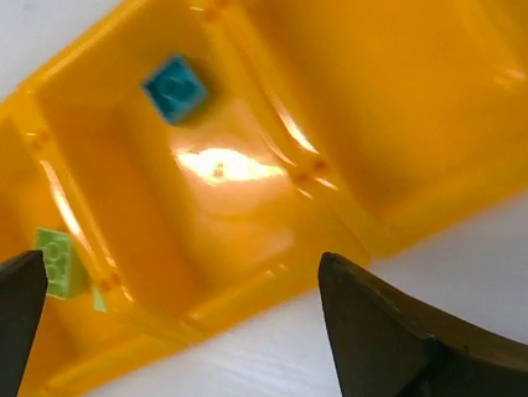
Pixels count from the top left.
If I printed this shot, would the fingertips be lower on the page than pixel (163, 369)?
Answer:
no
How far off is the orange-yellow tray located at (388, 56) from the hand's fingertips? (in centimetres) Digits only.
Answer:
19.1
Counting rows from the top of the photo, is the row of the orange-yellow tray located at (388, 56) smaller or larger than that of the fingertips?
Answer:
smaller
